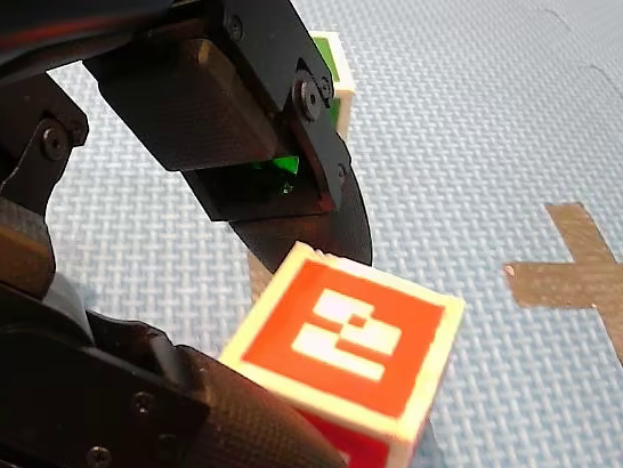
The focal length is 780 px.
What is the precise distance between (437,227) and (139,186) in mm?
84

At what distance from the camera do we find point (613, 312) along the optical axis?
19.5 cm

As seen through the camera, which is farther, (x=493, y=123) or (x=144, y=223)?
(x=493, y=123)

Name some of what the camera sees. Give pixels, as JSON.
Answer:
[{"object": "tilted red cube", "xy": [349, 345]}]

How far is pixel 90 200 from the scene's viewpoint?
0.673ft

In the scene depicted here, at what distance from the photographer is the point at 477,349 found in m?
0.183

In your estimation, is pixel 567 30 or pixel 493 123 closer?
pixel 493 123

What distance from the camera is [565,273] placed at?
0.673ft

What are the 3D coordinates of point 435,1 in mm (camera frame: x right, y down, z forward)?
(59, -109, 337)

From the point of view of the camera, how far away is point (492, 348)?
183mm

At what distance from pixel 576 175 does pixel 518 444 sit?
11.3 cm

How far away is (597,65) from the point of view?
0.312 metres

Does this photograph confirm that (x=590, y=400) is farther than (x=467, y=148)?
No

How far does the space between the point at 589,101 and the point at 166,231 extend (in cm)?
18.2

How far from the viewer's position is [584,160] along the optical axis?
0.821 ft

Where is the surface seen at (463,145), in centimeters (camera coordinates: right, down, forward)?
(5.1, -2.9, 24.6)

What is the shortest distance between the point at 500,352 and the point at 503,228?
0.153 ft

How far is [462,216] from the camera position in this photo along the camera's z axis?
218mm
